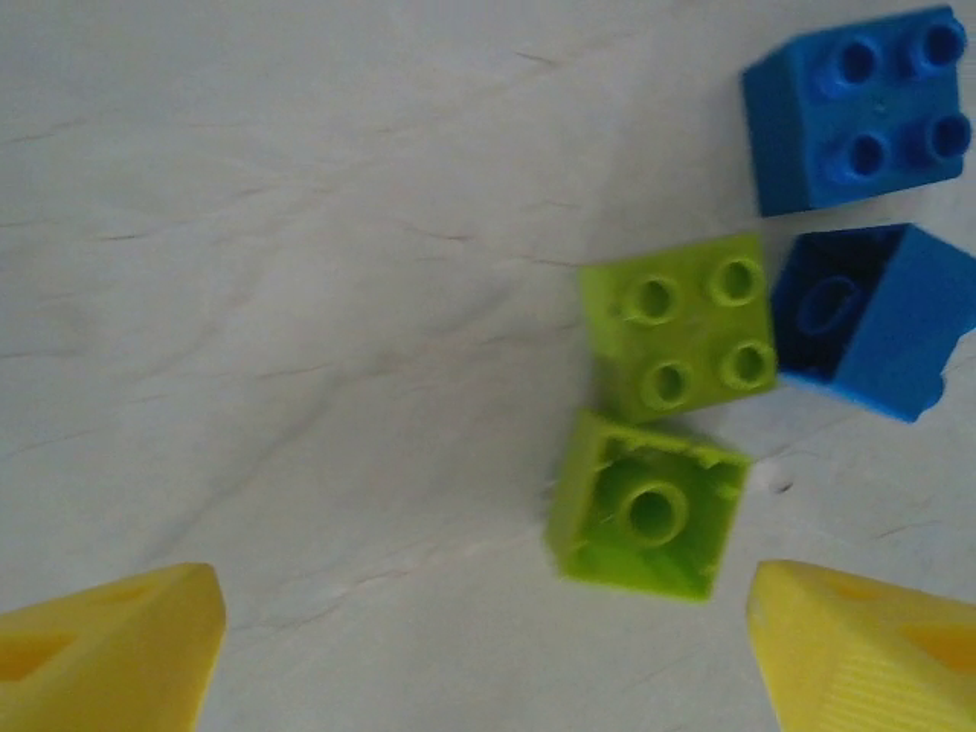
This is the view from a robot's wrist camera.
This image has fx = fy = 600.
Left or right of the claw is the studs-up blue lego @ <857, 104>? Answer: right
distance left right from fingers to the studs-up green lego @ <682, 324> in millimeters? Answer: right by 37 mm
For the TCP to reach the tipped blue lego @ <870, 316>, what translation is needed in the TCP frame in millimeters? Answer: right by 68 mm; up by 35 mm; forward by 29 mm
teleop check: sideways distance from claw to the overturned green lego @ <648, 508> in millimeters? Answer: right by 33 mm
What's the end-effector-frame vertical offset between the gripper's line and the studs-up blue lego @ <857, 104> in millimeters? Answer: up by 68 mm
Homework: in the wrist camera image, how far above or below the gripper axis is the studs-up green lego @ <682, 324> in millimeters? Answer: up by 31 mm
Tell me how much farther the gripper must advance to line up with the overturned green lego @ <648, 508>. In millimeters, please. Answer: approx. 28 mm
